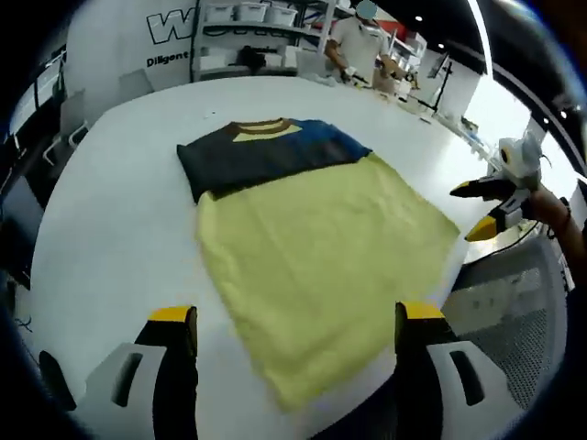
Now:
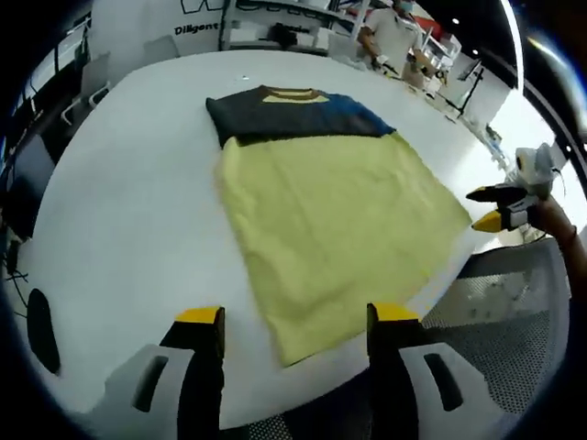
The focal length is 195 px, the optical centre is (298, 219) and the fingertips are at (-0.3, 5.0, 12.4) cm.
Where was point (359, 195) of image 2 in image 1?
[341, 234]
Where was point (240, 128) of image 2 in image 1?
[213, 180]
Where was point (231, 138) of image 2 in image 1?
[205, 193]
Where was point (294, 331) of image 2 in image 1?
[290, 383]
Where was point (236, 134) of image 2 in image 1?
[209, 187]
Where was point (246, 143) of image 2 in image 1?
[220, 195]
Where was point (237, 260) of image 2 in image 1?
[227, 324]
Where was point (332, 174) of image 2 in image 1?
[311, 217]
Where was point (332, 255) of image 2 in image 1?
[319, 303]
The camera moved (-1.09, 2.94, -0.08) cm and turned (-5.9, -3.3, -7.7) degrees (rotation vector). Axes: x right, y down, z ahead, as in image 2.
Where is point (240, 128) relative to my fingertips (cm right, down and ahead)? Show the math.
In image 1: (213, 180)
Lens distortion: too large to triangulate
Estimated depth ≈ 22.8 cm
Right of the camera ≈ -7.5 cm
Down from the camera ≈ -11.9 cm
Offset = (right, down, depth) − fingertips = (-7.5, -11.9, 22.8) − (-0.3, 5.0, 12.4) = (-7.2, -16.9, 10.4) cm
Between the fingers? no
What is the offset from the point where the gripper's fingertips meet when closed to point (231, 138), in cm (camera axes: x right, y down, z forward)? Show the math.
In image 1: (205, 193)
Lens distortion: too large to triangulate
Estimated depth ≈ 21.0 cm
Right of the camera ≈ -8.0 cm
Down from the camera ≈ -9.7 cm
Offset = (right, down, depth) − fingertips = (-8.0, -9.7, 21.0) − (-0.3, 5.0, 12.4) = (-7.7, -14.7, 8.6) cm
Between the fingers? no
